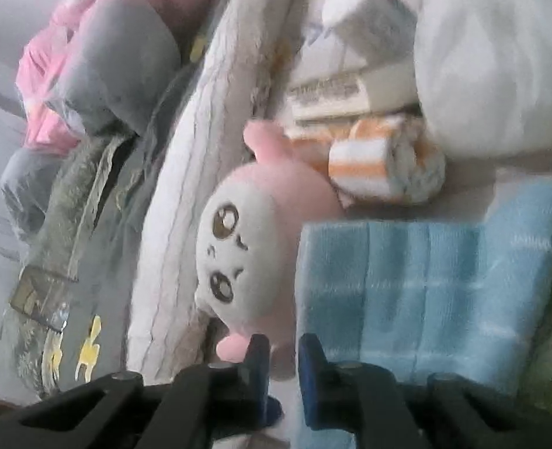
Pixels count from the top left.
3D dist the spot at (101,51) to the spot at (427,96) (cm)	51.1
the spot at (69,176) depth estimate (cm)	69.2
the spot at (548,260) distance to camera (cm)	12.2
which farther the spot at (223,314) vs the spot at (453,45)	spot at (223,314)
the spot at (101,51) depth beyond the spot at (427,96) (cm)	35.9
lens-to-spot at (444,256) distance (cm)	16.3
